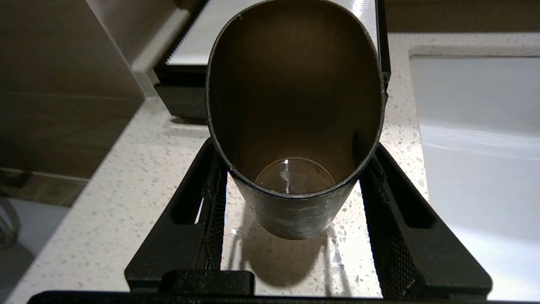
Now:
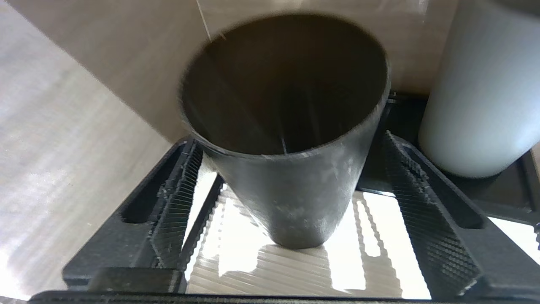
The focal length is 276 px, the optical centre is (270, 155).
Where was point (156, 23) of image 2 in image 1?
out of view
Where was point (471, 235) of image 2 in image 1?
on the gripper
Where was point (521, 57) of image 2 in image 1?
out of view
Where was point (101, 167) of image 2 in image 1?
out of view
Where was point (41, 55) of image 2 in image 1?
out of view
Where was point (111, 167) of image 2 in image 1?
out of view
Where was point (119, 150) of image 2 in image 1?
out of view
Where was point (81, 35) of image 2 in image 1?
out of view
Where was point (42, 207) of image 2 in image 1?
out of view
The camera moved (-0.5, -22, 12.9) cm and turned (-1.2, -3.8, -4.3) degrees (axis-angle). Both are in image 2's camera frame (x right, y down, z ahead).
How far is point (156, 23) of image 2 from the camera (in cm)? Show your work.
In image 1: out of view, so can't triangulate
Depth by eye ≈ 20.4 cm
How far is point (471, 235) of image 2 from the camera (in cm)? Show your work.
In image 1: it moves with the camera, so can't triangulate
Depth by eye ≈ 7.3 cm
